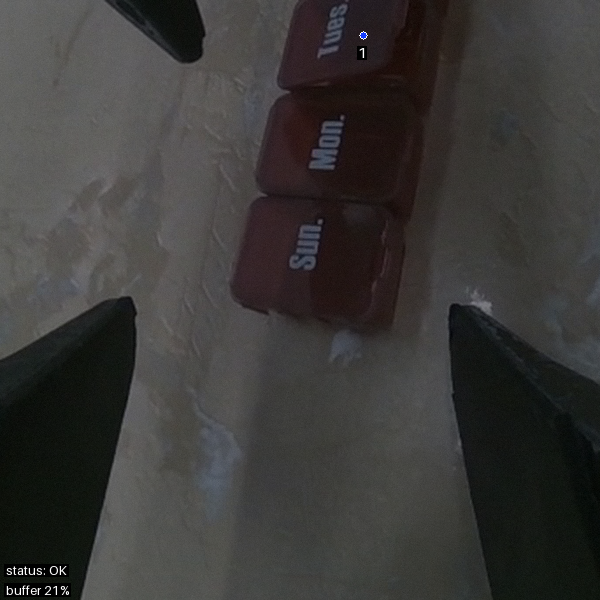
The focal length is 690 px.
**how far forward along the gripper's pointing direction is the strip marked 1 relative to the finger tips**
65 millimeters

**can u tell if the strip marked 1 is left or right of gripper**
right

